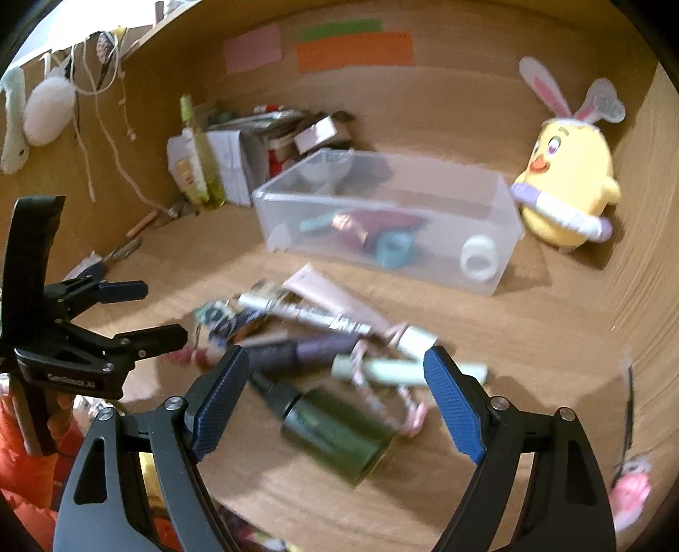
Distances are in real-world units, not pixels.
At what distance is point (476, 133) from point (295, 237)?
33.4 centimetres

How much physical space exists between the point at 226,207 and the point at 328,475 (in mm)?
437

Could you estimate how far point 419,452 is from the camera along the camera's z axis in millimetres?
132

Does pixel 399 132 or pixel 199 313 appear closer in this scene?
pixel 199 313

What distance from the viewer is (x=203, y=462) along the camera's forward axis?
0.434 feet

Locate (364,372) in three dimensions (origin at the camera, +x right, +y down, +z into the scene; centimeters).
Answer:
(1.9, 5.7, 16.0)

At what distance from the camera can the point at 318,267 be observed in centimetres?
27.6

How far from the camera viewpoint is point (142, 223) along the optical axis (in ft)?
1.381

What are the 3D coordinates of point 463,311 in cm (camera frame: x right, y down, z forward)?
(11.5, 2.6, 21.3)

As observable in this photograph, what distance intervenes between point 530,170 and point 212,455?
0.450 meters

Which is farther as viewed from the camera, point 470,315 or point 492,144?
point 492,144

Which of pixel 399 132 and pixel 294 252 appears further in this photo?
pixel 399 132

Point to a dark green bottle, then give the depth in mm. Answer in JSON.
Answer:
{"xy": [340, 429], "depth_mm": 118}

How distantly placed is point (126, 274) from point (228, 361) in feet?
1.202

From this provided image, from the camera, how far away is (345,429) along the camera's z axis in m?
0.118

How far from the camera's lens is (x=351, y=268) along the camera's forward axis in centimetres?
27.1

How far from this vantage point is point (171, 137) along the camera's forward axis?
0.421m

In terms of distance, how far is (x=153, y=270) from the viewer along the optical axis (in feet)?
1.025
